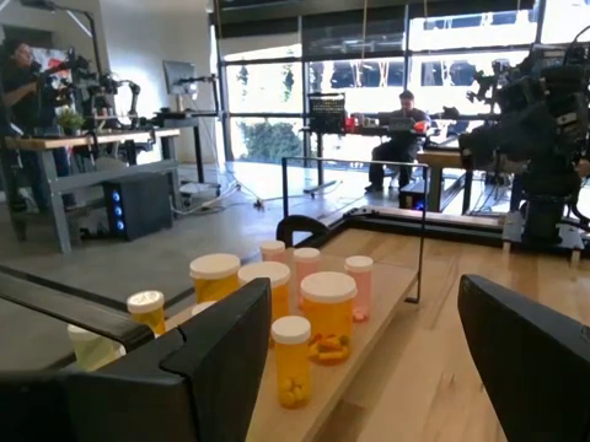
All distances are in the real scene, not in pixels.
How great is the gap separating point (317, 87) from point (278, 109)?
50.6 centimetres

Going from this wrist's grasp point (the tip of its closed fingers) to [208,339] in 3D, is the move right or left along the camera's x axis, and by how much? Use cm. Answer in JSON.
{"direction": "left", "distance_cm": 3.4}

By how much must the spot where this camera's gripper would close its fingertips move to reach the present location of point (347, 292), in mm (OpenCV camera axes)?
(23, 37, 208)

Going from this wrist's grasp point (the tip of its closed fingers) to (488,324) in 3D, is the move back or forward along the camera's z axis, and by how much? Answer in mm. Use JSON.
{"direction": "back", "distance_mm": 23}

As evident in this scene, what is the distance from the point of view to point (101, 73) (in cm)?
344.9

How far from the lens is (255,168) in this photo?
15.099 ft

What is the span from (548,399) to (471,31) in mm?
4035

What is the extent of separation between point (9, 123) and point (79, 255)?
1068 millimetres

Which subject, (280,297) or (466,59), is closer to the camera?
(280,297)

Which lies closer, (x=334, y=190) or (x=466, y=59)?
(x=466, y=59)

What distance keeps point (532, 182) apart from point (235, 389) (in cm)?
68.6

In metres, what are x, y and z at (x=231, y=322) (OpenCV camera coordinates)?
(-0.012, 0.020, 0.078)

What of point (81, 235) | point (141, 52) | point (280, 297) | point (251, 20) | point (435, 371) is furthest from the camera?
point (251, 20)

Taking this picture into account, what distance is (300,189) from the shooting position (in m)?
4.25

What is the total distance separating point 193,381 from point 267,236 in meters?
3.25

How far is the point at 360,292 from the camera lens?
38.9cm

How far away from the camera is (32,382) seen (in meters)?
0.04

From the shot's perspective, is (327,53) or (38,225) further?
(327,53)

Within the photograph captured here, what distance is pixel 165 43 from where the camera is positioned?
4041mm

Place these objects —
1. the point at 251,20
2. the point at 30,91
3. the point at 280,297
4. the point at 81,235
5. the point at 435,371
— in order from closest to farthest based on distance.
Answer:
the point at 280,297 → the point at 435,371 → the point at 30,91 → the point at 81,235 → the point at 251,20

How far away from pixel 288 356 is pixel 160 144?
3.84 metres

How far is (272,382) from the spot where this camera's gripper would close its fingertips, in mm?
234

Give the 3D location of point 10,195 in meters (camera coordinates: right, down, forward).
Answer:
(-2.220, -0.196, 3.292)

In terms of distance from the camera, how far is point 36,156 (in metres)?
3.08

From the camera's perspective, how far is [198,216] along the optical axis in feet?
12.70

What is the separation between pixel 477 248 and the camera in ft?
2.27

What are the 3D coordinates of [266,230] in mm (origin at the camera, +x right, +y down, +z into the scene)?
(-238, 80, 3438)
